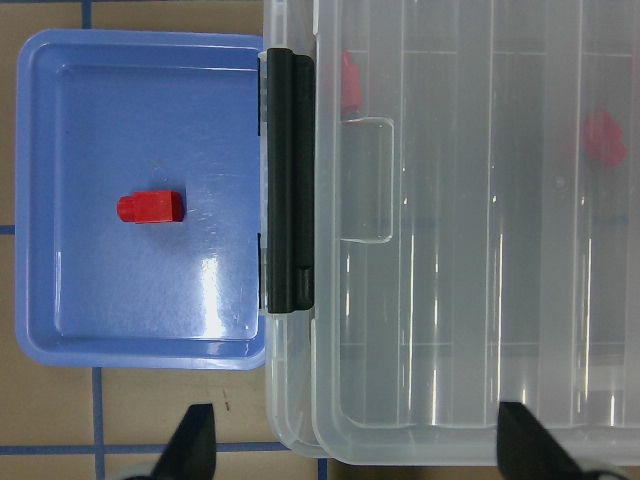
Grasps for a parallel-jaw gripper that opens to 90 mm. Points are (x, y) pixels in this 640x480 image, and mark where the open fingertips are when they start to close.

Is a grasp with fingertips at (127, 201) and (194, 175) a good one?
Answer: No

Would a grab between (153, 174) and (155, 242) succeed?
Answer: Yes

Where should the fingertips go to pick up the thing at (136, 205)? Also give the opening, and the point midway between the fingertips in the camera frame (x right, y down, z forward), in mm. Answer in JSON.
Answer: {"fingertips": [[151, 182], [153, 233]], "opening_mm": 52, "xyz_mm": [-177, -32, 476]}

